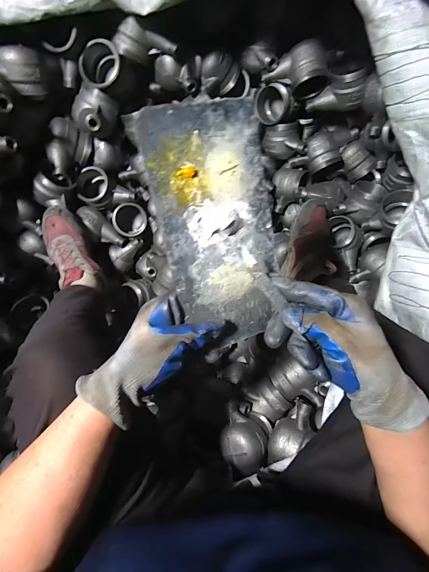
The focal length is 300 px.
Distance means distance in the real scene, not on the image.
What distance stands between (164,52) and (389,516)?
0.749m

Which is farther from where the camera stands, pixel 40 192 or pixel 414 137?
pixel 40 192

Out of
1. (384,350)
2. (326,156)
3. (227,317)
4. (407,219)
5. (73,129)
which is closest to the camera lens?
(384,350)

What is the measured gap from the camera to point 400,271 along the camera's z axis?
49.1 centimetres

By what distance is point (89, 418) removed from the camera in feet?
0.862

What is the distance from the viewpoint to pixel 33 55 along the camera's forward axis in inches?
20.57

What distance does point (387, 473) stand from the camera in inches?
11.18

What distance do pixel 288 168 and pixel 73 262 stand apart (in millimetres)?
544

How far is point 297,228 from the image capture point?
66.6 centimetres

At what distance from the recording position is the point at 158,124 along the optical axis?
10.10 inches

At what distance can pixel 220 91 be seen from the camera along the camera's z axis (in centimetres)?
64.9

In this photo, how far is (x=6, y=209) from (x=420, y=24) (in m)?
0.751

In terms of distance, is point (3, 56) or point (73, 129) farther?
point (73, 129)

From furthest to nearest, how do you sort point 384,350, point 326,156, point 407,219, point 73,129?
point 326,156
point 73,129
point 407,219
point 384,350

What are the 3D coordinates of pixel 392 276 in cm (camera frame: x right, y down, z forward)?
(30.4, -1.6, 50.7)

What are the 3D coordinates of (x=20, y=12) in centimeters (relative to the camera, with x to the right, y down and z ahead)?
(-29.5, -41.6, 45.2)

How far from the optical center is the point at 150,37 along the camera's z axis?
0.528 m

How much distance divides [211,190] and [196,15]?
1.556ft

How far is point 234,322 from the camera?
323 mm

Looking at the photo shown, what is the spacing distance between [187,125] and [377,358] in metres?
0.262

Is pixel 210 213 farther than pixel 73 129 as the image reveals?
No

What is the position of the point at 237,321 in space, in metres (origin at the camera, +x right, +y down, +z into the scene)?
(0.025, 0.039, 0.324)

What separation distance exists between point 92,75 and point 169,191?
483 mm
